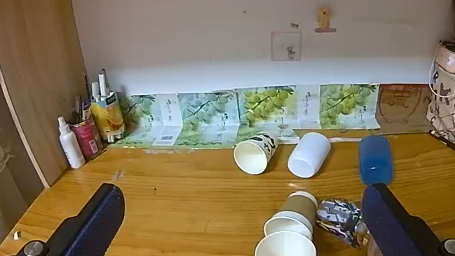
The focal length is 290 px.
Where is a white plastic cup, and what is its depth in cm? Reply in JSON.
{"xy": [306, 159], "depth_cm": 52.1}
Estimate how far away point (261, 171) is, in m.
0.557
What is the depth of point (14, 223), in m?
0.493
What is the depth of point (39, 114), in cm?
54.1
